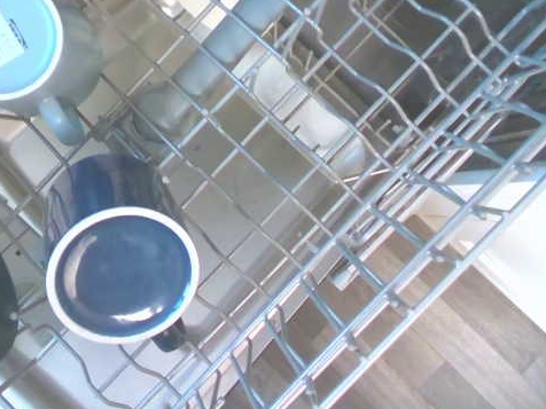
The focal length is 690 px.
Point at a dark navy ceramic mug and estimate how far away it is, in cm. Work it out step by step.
Pixel: (122, 266)
Opposite edges: (49, 253), (195, 253)
Span in the image = 195 - 49 = 146 px
Physical span ≈ 7.9 cm
Distance = focal length · physical span / span in the image = 690 · 7.9 / 146 = 37.3 cm
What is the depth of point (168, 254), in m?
0.383
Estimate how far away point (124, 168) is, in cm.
44.0
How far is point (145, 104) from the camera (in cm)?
49.0
